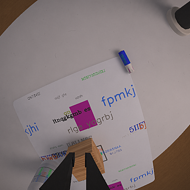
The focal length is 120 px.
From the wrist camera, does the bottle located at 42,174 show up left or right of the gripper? To grasp the bottle located at 42,174, the jaws have to slide left.
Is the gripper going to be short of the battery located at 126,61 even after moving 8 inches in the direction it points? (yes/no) No.
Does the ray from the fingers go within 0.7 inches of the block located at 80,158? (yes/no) No.
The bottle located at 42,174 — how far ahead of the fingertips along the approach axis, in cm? Along where the gripper points, the separation between its tips and the bottle located at 42,174 is 4.6 centimeters.
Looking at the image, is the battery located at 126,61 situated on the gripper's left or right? Relative to the end effector, the battery located at 126,61 falls on the right.
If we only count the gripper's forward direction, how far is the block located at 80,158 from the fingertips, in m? Moving straight along its axis, the tool tip reaches the level of the block located at 80,158 after 0.042 meters.
